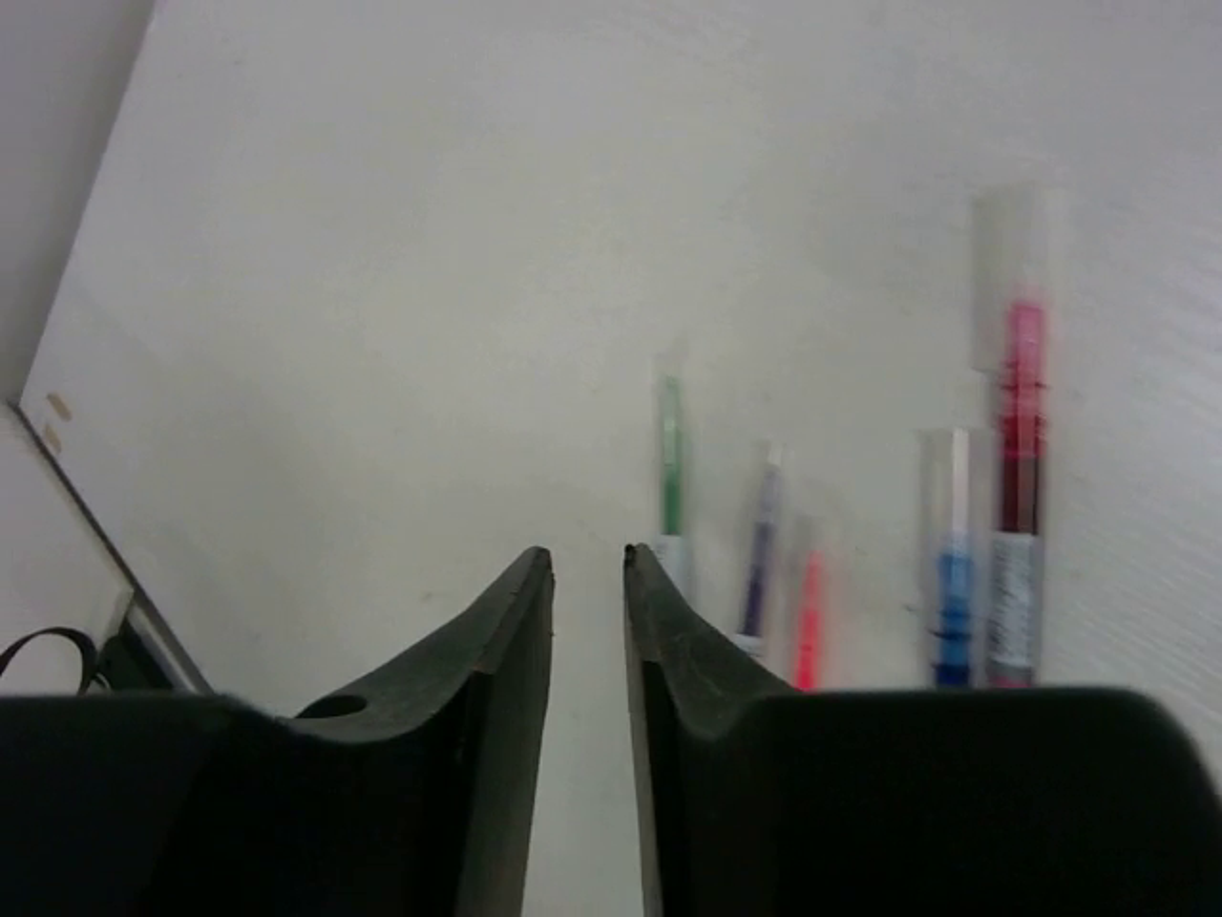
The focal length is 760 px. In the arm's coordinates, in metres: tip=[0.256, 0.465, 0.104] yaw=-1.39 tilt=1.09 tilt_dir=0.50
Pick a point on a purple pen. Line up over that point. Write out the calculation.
Purple pen: pixel (770, 511)
Going straight down, the gripper lands at: (734, 560)
Error right in the picture ≈ 0.012 m
Error up in the picture ≈ 0.013 m
Picture right, in the arm's axes = (cos(yaw), sin(yaw)) = (cos(-1.39), sin(-1.39)) = (0.180, -0.984)
Picture up, in the arm's axes = (-sin(yaw), cos(yaw)) = (0.984, 0.180)
Move = error right × picture right + error up × picture up = 0.012 × (0.180, -0.984) + 0.013 × (0.984, 0.180) = (0.015, -0.009) m
Target = tip + move = (0.256, 0.465) + (0.015, -0.009) = (0.271, 0.456) m
Length of the move = √(0.015² + (-0.009)²) = 0.017 m
Lined up already (within 0.02 m)? 0.017 < 0.02, so yes
